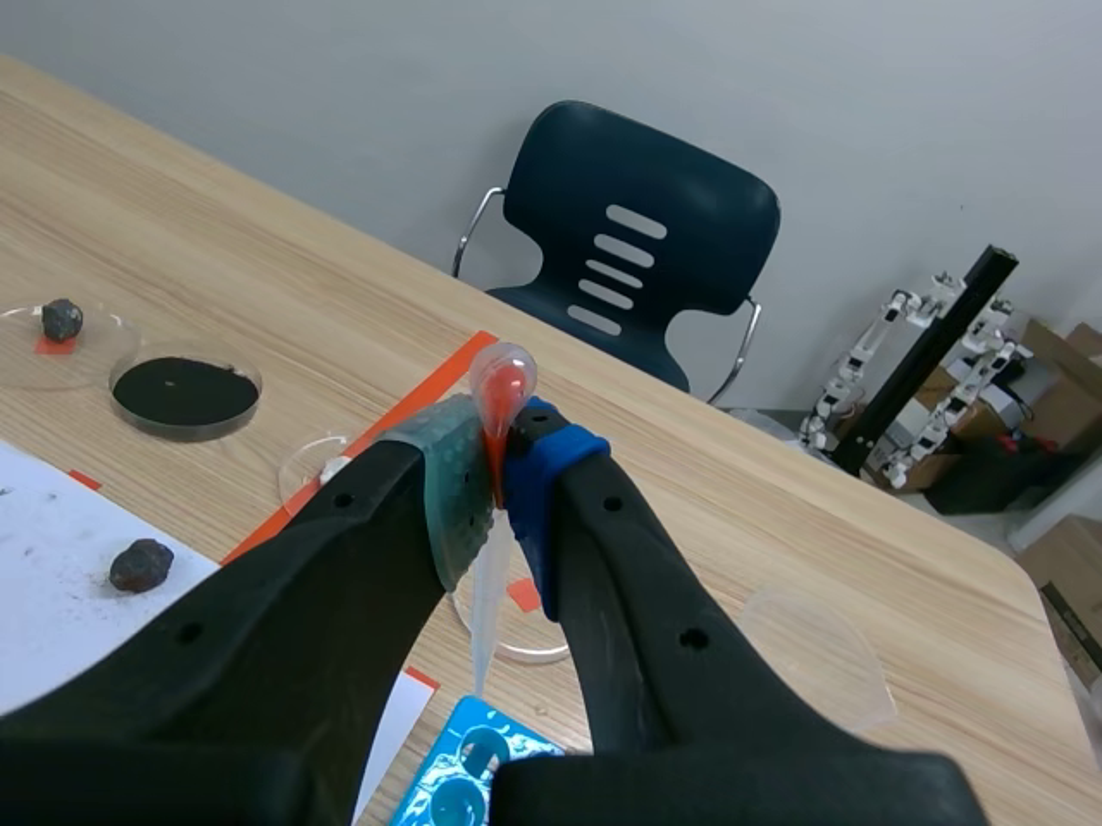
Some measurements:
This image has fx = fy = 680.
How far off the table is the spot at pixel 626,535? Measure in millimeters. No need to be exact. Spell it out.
Two hundred seventy-two millimetres
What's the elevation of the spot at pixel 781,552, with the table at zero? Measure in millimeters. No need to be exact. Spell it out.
Zero millimetres
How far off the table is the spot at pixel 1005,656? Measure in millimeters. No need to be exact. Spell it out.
Zero millimetres
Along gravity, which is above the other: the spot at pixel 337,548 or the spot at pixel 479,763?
The spot at pixel 337,548
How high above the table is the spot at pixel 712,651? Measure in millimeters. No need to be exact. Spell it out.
Two hundred seventy-eight millimetres
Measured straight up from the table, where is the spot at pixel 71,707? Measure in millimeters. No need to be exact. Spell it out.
Two hundred sixty-six millimetres
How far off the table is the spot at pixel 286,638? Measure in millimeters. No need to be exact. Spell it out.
Two hundred sixty-four millimetres
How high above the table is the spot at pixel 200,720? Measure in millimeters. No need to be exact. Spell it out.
Two hundred sixty-nine millimetres
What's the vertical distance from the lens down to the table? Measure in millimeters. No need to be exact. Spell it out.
Three hundred twenty-six millimetres
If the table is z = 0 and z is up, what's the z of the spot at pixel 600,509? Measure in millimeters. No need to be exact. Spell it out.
Two hundred sixty-nine millimetres
